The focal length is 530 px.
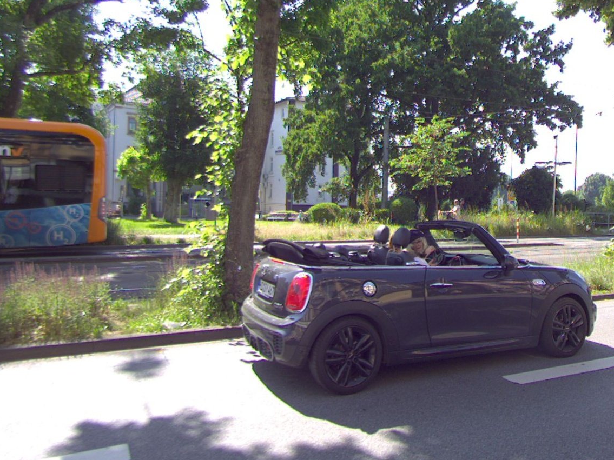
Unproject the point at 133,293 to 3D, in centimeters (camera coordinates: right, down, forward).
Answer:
(-277, 99, 934)

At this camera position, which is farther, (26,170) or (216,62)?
(26,170)

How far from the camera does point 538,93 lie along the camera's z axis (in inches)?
1619

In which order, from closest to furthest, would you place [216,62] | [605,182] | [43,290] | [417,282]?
[417,282] < [43,290] < [216,62] < [605,182]

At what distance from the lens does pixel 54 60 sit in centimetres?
2145

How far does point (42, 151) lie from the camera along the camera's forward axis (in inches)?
559

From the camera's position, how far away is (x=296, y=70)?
281 inches

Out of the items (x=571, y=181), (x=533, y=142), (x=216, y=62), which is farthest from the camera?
(x=571, y=181)

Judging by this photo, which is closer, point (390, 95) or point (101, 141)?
point (101, 141)

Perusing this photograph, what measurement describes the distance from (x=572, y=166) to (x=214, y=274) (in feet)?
178

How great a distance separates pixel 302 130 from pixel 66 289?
32254 mm

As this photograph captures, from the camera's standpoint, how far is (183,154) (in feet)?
136

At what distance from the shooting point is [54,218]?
47.2ft

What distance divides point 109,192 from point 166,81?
1189 inches

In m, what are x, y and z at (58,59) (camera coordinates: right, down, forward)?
(-9.18, -6.20, 21.44)

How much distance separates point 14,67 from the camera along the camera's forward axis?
21137 millimetres

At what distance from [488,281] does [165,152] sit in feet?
128

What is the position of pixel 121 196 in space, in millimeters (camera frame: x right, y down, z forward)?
(-4768, -870, 14925)

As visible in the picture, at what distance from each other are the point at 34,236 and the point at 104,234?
1494 millimetres

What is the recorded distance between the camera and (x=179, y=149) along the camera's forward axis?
42.0 m

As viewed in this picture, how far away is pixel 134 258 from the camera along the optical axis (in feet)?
45.0

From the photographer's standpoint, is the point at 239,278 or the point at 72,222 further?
the point at 72,222

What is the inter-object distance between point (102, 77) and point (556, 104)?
33256 mm
